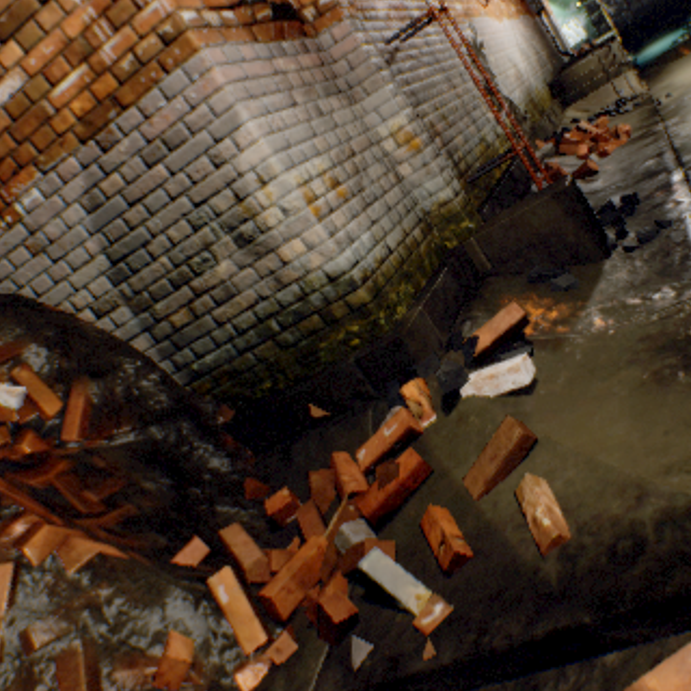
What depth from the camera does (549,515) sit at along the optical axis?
224 cm

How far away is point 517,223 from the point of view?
4.18 meters

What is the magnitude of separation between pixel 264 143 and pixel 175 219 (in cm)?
65

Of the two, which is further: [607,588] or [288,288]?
[288,288]

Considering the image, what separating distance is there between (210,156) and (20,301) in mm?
1447

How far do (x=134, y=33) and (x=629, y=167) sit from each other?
4.58 metres

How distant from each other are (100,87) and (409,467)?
2.27 meters

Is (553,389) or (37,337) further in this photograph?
(37,337)

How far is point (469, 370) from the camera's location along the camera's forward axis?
10.4 ft

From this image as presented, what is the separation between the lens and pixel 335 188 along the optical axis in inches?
140

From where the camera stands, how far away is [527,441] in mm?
2570

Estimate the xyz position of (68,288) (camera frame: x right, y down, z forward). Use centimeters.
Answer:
(-146, -34, 399)

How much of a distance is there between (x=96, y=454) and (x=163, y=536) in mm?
577

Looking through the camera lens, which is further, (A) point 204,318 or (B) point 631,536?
(A) point 204,318

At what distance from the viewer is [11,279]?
4.10 metres

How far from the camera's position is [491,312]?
3741mm

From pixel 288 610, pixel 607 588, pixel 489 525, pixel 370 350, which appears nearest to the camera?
pixel 607 588

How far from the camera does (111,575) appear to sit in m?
2.76

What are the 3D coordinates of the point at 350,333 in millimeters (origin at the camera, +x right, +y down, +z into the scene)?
(49, -76, 3496)

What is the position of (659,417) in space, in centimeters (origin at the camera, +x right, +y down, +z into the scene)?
(113, 25, 237)

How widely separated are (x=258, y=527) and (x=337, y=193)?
1.67 meters

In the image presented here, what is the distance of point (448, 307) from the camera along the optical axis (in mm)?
3792

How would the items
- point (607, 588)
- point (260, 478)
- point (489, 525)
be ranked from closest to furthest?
point (607, 588) < point (489, 525) < point (260, 478)
